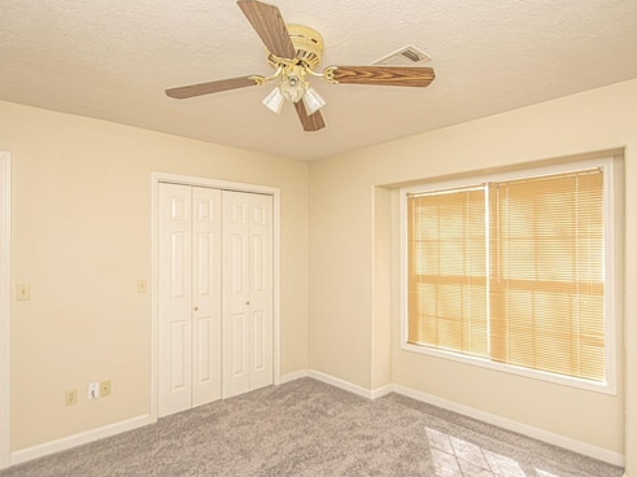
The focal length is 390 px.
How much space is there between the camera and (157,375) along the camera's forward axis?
3.32m

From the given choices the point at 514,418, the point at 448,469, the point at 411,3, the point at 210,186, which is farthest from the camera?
the point at 210,186

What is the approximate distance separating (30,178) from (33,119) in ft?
1.37

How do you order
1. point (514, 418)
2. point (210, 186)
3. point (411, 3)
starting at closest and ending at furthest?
point (411, 3), point (514, 418), point (210, 186)

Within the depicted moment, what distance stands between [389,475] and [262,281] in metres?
2.25

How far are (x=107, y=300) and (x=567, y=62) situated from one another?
3499 mm

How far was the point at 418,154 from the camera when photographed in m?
3.49

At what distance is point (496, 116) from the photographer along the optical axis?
298 cm

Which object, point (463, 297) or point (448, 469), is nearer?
point (448, 469)

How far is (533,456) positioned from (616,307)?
3.87 feet

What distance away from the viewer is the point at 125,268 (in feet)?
10.4

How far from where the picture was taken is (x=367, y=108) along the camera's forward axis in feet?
9.19

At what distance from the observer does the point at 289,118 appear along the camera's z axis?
119 inches

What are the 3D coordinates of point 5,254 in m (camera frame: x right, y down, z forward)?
(-2.15, 0.11, 2.62)

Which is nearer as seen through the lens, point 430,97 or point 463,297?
point 430,97

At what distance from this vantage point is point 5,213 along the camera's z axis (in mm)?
2626

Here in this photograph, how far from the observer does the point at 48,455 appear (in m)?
2.70

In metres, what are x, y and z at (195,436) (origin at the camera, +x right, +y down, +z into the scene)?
(-0.97, 1.56, 3.01)

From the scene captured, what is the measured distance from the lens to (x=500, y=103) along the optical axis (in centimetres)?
274

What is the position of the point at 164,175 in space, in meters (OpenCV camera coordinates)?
(-1.36, -0.55, 3.38)

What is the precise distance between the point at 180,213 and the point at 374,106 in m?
1.96

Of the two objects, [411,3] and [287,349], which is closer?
[411,3]

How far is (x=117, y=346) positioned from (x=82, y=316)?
0.37 m
